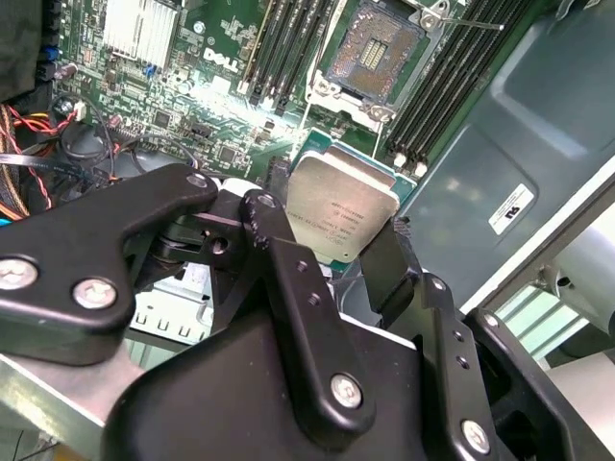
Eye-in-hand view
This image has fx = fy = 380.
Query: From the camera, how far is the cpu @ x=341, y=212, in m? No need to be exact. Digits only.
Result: 0.14
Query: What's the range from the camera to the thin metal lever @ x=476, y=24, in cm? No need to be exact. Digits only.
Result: 26
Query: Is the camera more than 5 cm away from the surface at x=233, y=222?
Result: yes
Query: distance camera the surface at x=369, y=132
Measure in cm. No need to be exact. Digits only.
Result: 31
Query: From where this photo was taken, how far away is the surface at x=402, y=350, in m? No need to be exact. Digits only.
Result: 0.09
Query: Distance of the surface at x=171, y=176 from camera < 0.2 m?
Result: yes
